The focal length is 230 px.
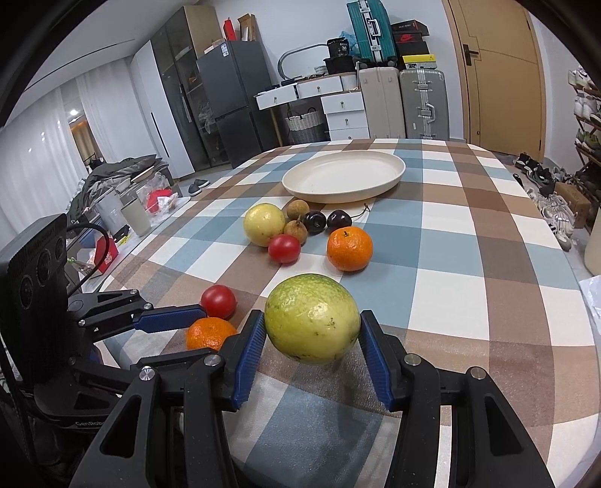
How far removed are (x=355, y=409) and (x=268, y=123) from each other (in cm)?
276.1

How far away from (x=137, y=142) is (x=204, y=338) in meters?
4.424

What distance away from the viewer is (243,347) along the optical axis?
86mm

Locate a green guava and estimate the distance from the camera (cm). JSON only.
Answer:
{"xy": [312, 323], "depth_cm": 10.6}

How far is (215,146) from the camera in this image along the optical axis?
271.7cm

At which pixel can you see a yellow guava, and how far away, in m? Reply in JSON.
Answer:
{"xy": [263, 224], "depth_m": 0.269}

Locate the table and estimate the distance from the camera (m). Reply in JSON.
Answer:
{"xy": [206, 228], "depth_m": 0.391}

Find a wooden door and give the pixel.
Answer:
(495,71)

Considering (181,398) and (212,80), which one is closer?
(181,398)

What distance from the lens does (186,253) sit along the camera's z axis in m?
0.343

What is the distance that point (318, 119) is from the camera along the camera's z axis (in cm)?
204.2

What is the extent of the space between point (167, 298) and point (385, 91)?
6.959 feet

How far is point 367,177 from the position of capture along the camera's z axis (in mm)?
400

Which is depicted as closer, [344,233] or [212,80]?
[344,233]

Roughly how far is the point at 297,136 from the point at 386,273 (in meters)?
2.343

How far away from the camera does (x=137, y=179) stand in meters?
1.227

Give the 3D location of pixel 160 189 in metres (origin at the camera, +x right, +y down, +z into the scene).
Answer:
(-0.775, -0.361, 0.960)

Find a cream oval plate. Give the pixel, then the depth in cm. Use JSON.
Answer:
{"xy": [344, 175], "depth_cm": 42.5}

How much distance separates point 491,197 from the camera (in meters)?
0.285

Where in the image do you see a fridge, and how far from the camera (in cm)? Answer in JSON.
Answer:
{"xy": [233, 98], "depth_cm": 200.2}

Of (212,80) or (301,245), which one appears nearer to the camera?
(301,245)

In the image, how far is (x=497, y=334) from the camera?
5.49 inches

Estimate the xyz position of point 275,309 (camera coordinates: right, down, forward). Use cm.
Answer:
(-1.8, 2.5, 11.5)
